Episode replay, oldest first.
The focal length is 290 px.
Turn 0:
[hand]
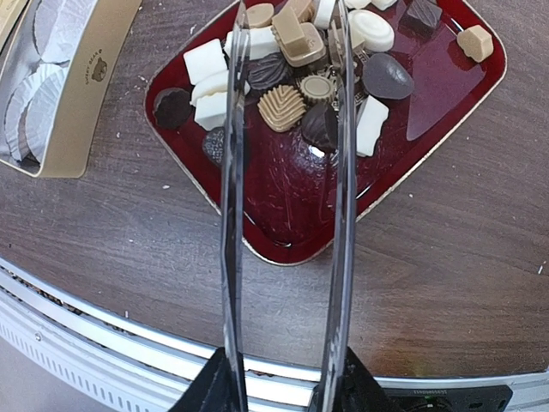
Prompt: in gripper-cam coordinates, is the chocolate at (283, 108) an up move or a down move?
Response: Direction: up.

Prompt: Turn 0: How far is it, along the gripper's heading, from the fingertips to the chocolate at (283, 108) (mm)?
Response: Roughly 119mm.

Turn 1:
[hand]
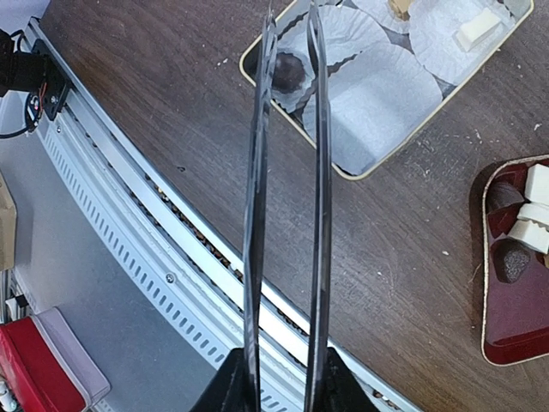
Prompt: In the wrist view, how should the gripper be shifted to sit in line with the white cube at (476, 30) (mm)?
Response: Slide 137mm right and 140mm up.

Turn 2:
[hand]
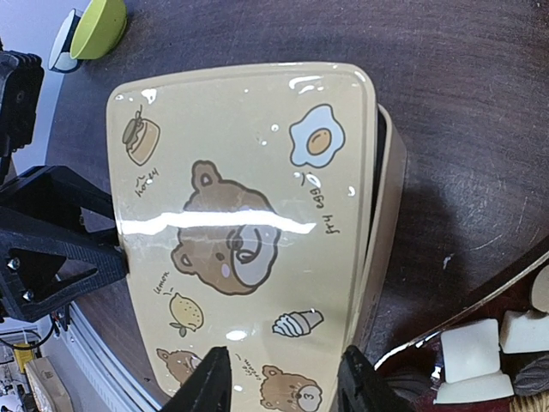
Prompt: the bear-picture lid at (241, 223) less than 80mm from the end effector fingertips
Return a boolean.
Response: True

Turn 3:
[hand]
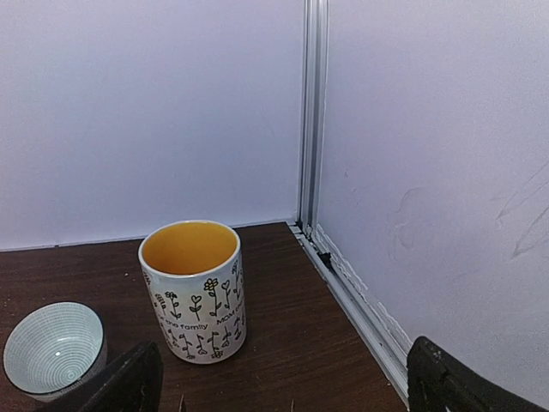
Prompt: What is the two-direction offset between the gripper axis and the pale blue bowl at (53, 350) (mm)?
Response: 233mm left and 135mm down should do it.

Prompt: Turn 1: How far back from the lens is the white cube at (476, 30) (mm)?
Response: The white cube at (476, 30) sits about 147mm away.

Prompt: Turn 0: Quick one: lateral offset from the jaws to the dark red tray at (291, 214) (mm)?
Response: 7mm right, approximately.

